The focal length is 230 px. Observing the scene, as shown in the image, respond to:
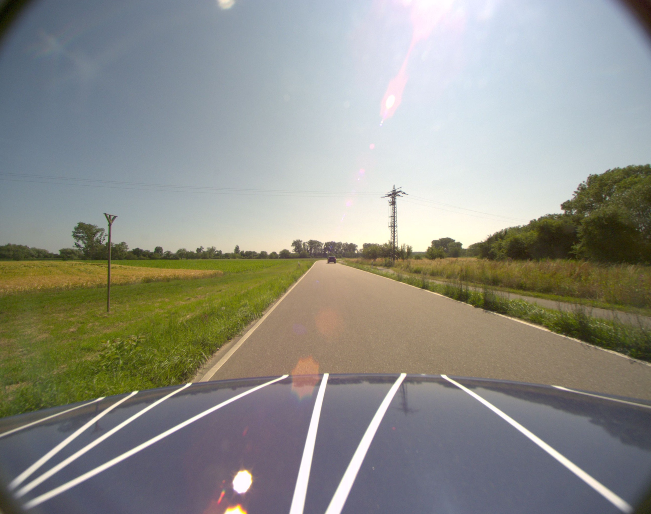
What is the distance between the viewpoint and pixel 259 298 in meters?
8.10

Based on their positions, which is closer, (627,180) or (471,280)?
(471,280)

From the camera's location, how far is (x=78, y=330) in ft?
23.7

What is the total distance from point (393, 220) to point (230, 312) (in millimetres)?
36993

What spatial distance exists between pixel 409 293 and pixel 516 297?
169 inches

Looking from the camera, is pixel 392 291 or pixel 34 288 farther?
pixel 34 288

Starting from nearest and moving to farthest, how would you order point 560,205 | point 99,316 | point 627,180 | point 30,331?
1. point 30,331
2. point 99,316
3. point 627,180
4. point 560,205

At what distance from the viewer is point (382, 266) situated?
4039 centimetres

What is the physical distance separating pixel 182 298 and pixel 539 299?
16883 mm

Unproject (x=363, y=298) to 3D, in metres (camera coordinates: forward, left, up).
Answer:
(8.89, -1.42, -1.50)

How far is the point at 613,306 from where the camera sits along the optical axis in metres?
7.07

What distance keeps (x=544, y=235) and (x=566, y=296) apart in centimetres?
4271

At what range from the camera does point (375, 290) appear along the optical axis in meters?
10.9

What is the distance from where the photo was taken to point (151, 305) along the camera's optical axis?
11.3m

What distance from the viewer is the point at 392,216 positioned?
39145 mm

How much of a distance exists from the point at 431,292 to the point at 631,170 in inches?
2226

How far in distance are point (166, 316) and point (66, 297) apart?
9478 mm

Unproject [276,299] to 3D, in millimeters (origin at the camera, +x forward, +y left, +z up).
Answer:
(8765, 1933, -1541)

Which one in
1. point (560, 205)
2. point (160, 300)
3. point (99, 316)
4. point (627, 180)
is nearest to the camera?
point (99, 316)

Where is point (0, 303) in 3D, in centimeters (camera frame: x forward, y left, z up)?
(1127, 1611, -215)

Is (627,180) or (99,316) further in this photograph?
(627,180)

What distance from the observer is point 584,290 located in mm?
8173

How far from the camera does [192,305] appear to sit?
33.8 feet
